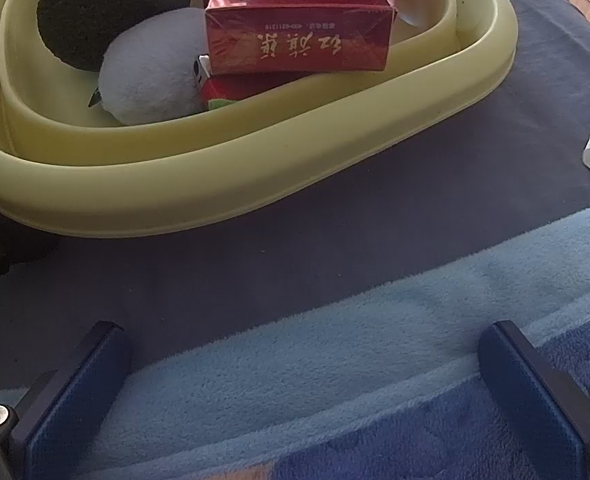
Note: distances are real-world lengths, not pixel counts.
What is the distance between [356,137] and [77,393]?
0.10 metres

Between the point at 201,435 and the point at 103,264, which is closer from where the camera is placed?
the point at 201,435

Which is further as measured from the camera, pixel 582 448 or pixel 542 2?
pixel 542 2

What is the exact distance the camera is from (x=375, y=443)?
0.316 feet

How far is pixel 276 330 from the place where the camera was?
114 millimetres

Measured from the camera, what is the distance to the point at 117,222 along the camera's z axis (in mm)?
103

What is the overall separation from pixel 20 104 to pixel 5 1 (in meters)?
0.11

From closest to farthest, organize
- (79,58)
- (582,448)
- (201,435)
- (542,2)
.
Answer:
(582,448) < (201,435) < (79,58) < (542,2)

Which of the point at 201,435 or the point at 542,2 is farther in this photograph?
the point at 542,2

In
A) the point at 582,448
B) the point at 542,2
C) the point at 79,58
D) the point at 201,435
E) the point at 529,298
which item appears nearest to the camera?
the point at 582,448

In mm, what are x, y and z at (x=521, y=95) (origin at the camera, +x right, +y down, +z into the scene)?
(109, -67, 176)

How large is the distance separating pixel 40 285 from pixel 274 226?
8.0 cm

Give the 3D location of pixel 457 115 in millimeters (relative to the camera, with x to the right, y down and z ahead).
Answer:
(68, -51, 164)

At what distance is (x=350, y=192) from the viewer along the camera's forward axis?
0.14m

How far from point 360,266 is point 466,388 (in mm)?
47

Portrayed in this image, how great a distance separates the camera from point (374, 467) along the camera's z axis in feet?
0.30

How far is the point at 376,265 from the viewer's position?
4.97 inches

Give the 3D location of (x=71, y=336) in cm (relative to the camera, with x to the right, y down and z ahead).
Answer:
(-6.6, 3.0, 11.3)

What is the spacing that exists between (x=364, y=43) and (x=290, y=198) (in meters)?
0.06

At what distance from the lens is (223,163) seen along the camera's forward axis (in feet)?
0.34

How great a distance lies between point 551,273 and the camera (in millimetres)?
121

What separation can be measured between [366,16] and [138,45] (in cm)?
8.5

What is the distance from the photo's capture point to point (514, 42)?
14.2 centimetres
